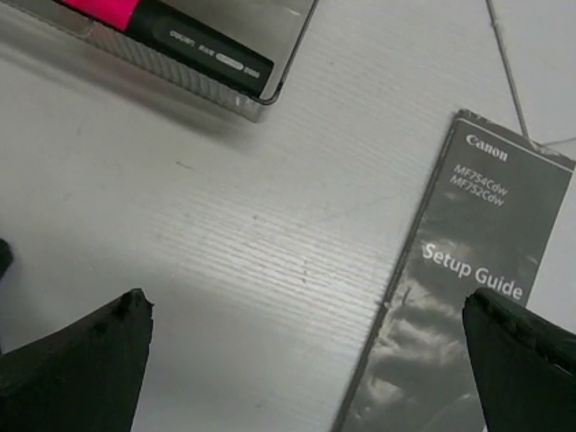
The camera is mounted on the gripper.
**What's the range from the camera to the surface at 186,421? Round it.**
30 cm.

**Guess how far the surface at 312,256 is from the lens. Round it.**
33 cm.

**In the actual world, the surface at 189,402 is how far from the surface at 479,417? Round it.**
17 cm.

**For the log: distance between the surface at 371,405 and the surface at 571,311? Round it.**
14 cm.

**Camera distance of the surface at 360,224? Round it.**
33 cm.

**the depth at the surface at 189,402? Round it.**
30 cm.

